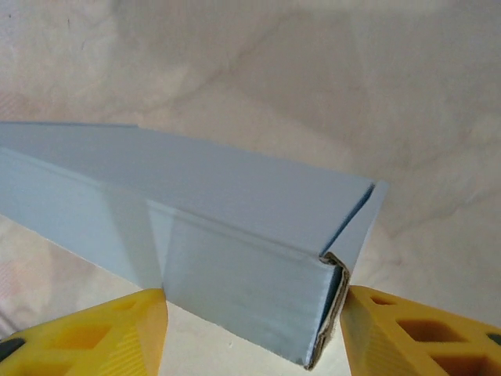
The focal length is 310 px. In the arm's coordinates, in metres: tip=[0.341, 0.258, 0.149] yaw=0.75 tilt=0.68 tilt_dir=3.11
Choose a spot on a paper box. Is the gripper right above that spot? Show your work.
Paper box: at (251, 238)
Spot straight below the gripper: (251, 305)
Offset right in the picture ≈ 0.010 m
Offset up in the picture ≈ 0.022 m
Picture right, in the arm's axes = (cos(yaw), sin(yaw)) = (cos(0.75), sin(0.75)) = (0.732, 0.682)
Picture up, in the arm's axes = (-sin(yaw), cos(yaw)) = (-0.682, 0.732)
Move = offset right × picture right + offset up × picture up = 0.010 × (0.732, 0.682) + 0.022 × (-0.682, 0.732) = (-0.008, 0.023) m
Target = tip + move = (0.341, 0.258) + (-0.008, 0.023) = (0.333, 0.281) m
Distance to move = √((-0.008)² + 0.023²) = 0.024 m
Lined up (within 0.02 m)? 0.024 ≥ 0.02, so no
